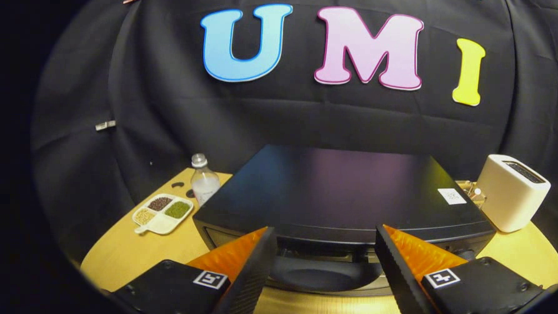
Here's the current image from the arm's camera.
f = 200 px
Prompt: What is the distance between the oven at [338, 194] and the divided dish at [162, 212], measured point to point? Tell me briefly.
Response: Around 46.5 cm.

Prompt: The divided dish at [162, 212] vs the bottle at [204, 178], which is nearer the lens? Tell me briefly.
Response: Going with the bottle.

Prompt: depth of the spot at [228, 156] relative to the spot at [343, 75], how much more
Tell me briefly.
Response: Around 17.8 cm deeper.

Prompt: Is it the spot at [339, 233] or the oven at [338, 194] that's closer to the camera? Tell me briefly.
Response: The spot at [339, 233] is nearer.

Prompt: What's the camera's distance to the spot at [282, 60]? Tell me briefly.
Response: The spot at [282, 60] sits about 58.0 cm away.

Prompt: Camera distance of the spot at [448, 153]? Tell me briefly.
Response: It's roughly 59.9 cm from the lens.

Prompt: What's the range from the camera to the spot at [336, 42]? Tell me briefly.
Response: 52.7 cm.

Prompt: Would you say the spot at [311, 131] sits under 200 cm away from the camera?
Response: Yep

